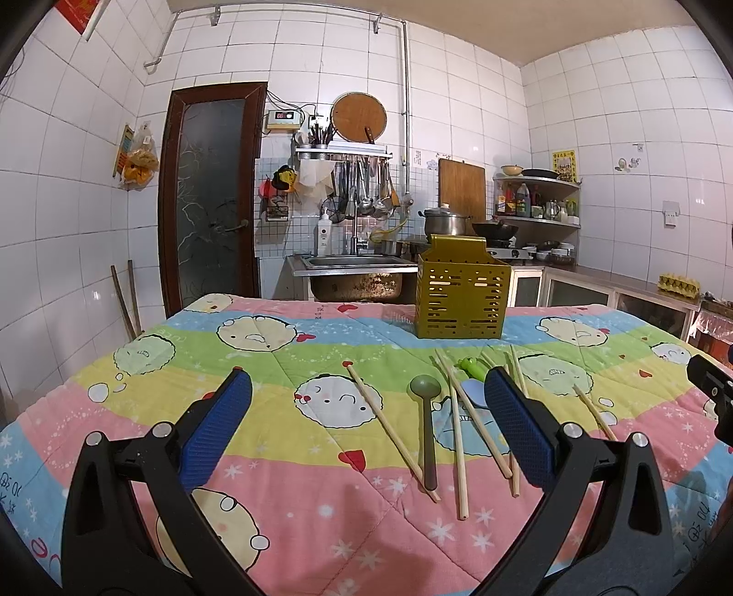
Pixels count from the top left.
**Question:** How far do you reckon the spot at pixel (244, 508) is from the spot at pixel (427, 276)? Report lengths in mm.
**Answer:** 390 millimetres

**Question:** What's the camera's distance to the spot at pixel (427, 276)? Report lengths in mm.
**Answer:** 438 millimetres

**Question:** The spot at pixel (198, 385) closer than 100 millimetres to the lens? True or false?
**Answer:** false

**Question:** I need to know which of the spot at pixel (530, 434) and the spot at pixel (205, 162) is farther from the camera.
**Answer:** the spot at pixel (205, 162)

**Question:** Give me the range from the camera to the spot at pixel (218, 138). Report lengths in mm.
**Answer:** 1363 millimetres

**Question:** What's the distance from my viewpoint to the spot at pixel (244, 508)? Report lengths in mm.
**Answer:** 138 millimetres

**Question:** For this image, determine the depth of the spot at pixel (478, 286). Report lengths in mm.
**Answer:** 435 millimetres

